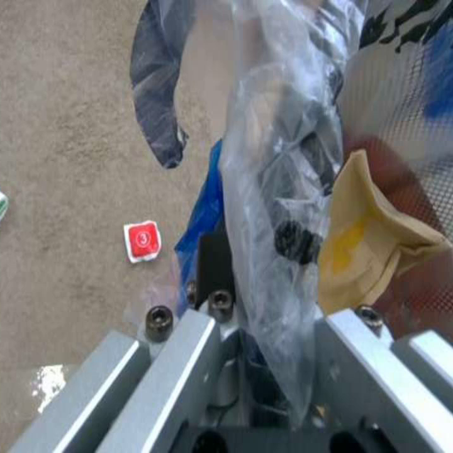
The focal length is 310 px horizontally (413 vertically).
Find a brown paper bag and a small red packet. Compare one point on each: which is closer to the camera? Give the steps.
Brown paper bag: at (375, 243), depth ≈ 18.2 cm
Small red packet: at (142, 236), depth ≈ 43.7 cm
Comparison: 18.2 < 43.7
Closer to the camera: brown paper bag
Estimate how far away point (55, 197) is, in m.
0.430
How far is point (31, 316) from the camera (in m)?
0.376
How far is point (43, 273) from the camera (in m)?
0.394
